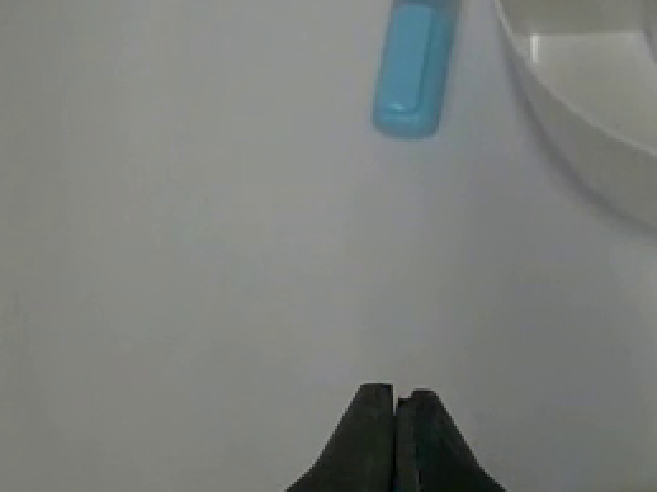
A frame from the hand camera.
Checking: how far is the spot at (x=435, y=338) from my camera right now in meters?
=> Roughly 0.336 m.
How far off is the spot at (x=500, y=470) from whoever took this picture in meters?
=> Roughly 0.316 m.
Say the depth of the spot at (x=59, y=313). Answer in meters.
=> Roughly 0.386 m.
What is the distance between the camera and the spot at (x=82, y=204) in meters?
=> Roughly 0.397 m.
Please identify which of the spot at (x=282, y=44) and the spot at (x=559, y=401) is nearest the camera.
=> The spot at (x=559, y=401).
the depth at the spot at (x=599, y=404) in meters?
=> Roughly 0.311 m.
